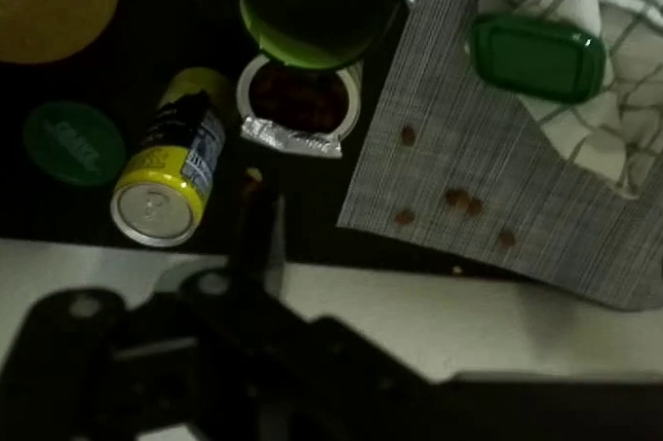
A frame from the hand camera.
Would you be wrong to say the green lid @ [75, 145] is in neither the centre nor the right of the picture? no
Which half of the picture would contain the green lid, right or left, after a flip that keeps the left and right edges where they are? left
